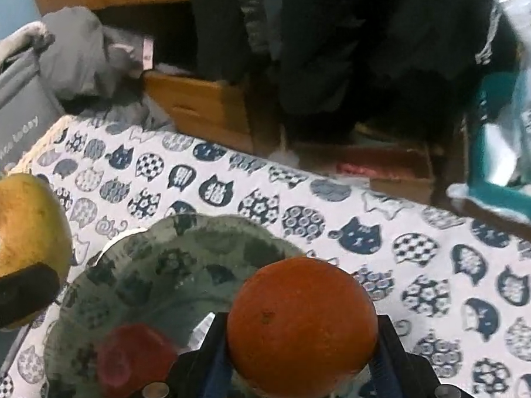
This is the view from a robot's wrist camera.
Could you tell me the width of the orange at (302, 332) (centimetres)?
Somewhere near 4.4 centimetres.

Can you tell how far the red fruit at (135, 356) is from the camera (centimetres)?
Maybe 22.8 centimetres.

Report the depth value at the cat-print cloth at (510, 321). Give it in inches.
I'd estimate 10.6 inches.

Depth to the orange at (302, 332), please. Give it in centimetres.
9.4 centimetres from the camera.

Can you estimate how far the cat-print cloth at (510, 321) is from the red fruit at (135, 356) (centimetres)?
Straight line: 30.1 centimetres.

